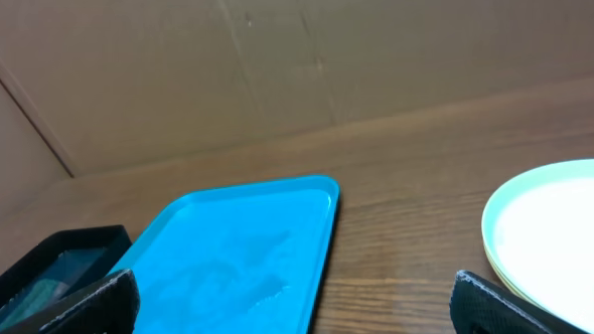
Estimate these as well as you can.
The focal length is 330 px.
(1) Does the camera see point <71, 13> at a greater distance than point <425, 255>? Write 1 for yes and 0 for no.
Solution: 1
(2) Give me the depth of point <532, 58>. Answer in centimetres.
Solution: ~50.2 centimetres
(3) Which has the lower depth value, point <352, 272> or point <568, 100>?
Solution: Point <352, 272>
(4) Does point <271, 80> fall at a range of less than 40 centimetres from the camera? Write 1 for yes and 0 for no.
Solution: 0
